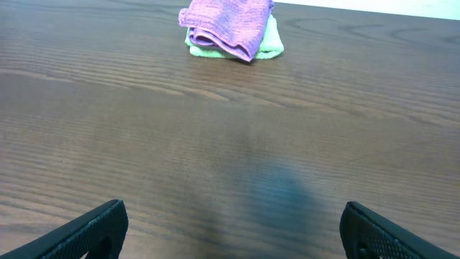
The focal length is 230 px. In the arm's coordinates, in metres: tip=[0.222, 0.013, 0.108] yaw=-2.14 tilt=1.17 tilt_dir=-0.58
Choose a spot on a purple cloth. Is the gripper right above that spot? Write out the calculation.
Purple cloth: at (226, 22)
Going straight down, the gripper lands: below the image
Error right in the image ≈ -0.009 m
Error up in the image ≈ 0.314 m
Image right, in the arm's axes = (cos(yaw), sin(yaw)) = (cos(-2.14), sin(-2.14)) = (-0.539, -0.842)
Image up, in the arm's axes = (-sin(yaw), cos(yaw)) = (0.842, -0.539)
Move = error right * image right + error up * image up = -0.009 * (-0.539, -0.842) + 0.314 * (0.842, -0.539) = (0.269, -0.162) m
Goal = tip + move = (0.222, 0.013) + (0.269, -0.162) = (0.491, -0.149) m
Distance to move = sqrt(0.269^2 + (-0.162)^2) = 0.314 m
Lined up (within 0.02 m)? 0.314 >= 0.02, so no
